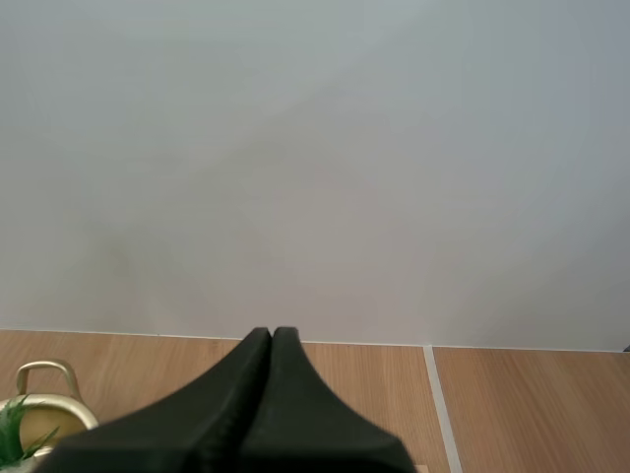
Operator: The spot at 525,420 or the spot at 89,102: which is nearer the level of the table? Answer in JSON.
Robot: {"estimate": "spot at 525,420"}
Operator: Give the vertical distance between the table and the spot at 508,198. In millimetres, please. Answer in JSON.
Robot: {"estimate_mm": 239}
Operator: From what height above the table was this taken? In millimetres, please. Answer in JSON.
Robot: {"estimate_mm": 418}
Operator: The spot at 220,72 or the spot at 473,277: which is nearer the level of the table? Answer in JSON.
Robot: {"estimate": "spot at 473,277"}
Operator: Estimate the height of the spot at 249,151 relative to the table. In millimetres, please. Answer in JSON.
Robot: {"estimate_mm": 276}
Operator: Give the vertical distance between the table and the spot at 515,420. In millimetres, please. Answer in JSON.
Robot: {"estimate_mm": 0}
